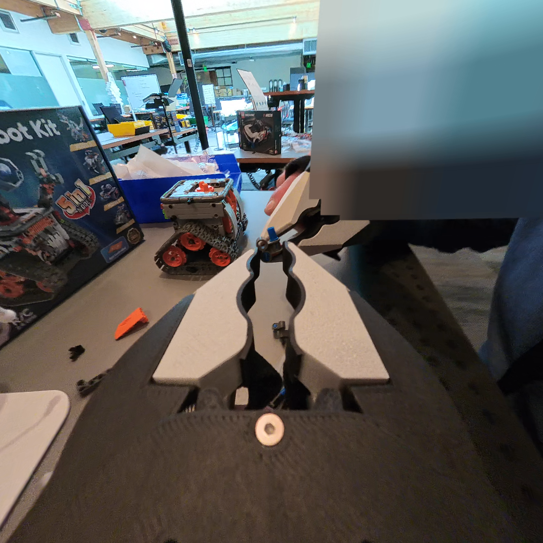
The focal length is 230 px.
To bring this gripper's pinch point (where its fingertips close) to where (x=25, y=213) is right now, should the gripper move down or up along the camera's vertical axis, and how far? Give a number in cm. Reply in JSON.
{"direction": "up", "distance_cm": 5.7}

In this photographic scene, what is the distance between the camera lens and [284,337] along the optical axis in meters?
0.259

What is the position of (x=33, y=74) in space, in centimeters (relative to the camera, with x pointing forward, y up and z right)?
(466.5, 403.4, -487.3)

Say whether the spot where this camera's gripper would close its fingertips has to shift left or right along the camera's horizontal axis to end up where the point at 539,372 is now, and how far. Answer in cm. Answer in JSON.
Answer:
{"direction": "right", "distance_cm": 22.7}

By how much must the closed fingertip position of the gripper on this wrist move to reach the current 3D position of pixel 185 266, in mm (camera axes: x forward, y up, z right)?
(226, -8, -142)

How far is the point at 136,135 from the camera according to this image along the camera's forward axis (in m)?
2.314

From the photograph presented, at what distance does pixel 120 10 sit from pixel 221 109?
2688 mm

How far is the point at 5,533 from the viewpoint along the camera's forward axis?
6.04 inches

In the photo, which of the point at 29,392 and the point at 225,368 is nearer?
the point at 225,368

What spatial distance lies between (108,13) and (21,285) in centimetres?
746.2

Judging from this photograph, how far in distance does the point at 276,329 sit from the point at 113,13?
7.596 m

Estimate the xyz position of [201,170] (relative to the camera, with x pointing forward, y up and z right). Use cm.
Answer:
(51.0, 22.5, -15.7)

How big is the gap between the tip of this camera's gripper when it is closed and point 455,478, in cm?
12.6

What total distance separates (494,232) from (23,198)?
0.606 m

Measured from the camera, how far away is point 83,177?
1.138ft

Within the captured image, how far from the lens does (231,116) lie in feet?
15.889

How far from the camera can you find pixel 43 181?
29.9 cm

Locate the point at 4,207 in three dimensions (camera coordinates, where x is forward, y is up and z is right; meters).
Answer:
(0.267, 0.075, -0.312)

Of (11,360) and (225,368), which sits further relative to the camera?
(11,360)

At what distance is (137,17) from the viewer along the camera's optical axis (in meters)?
4.642

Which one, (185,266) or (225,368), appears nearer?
(225,368)

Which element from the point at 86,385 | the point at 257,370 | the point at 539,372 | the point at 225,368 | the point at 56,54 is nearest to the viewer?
the point at 225,368

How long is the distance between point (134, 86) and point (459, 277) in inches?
228.82

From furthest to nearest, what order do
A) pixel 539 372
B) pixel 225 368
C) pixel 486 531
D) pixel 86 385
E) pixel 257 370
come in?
pixel 86 385 → pixel 539 372 → pixel 257 370 → pixel 225 368 → pixel 486 531

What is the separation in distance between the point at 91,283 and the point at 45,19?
816.5 centimetres

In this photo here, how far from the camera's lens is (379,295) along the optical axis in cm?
28.4

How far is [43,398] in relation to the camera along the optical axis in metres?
0.221
